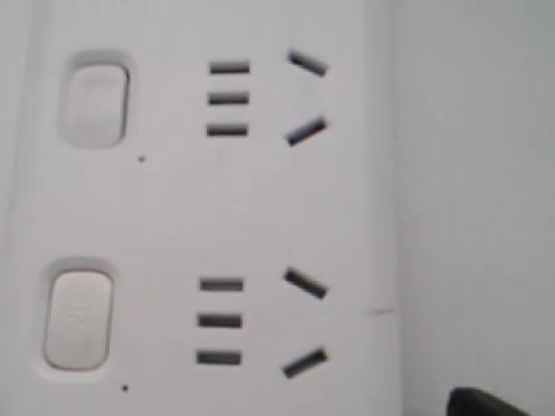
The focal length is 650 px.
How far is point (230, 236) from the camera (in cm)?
11.9
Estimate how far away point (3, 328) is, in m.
0.12
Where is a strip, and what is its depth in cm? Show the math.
Position in the image: (199, 414)
Edge pixels: (7, 264), (396, 264)
Apparent span = 396 - 7 = 389 px
Physical span ≈ 7.0 cm
Distance from the camera = focal length × physical span / apparent span = 650 × 7.0 / 389 = 11.7 cm
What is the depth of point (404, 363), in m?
0.14
